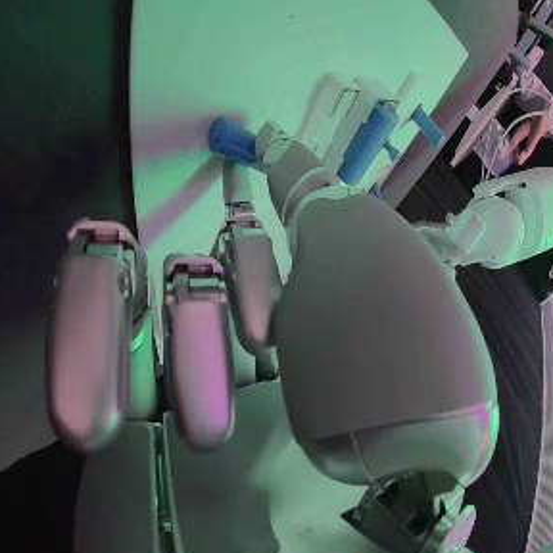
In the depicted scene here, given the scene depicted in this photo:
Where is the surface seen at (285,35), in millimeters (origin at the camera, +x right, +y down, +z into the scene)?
(3, -85, 94)

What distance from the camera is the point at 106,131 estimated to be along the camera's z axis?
0.083 meters

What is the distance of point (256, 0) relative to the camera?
0.074m

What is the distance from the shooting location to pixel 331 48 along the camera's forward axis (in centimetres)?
11.4

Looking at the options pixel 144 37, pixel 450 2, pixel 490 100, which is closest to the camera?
pixel 144 37

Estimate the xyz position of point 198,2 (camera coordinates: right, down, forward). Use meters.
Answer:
(-0.028, -0.072, 0.064)

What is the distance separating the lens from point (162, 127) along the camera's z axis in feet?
0.311

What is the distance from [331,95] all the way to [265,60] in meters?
0.052

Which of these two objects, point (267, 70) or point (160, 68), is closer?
point (160, 68)

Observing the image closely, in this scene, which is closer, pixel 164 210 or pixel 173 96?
pixel 173 96

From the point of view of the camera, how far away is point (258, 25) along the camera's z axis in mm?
83

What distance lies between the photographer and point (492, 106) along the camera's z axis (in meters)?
1.027

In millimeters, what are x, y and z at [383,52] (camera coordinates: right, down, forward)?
(73, -121, 139)

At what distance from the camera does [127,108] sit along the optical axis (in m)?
0.082

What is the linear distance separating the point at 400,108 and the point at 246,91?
179 millimetres

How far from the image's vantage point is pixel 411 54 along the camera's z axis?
0.159 m

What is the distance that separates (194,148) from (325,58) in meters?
0.080

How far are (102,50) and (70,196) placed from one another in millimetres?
54

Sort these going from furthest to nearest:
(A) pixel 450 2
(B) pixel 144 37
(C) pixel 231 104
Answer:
(A) pixel 450 2, (C) pixel 231 104, (B) pixel 144 37

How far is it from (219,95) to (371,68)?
4.48 inches

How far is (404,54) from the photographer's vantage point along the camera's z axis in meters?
0.153

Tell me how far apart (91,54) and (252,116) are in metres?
0.080

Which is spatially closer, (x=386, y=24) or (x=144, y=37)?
(x=144, y=37)
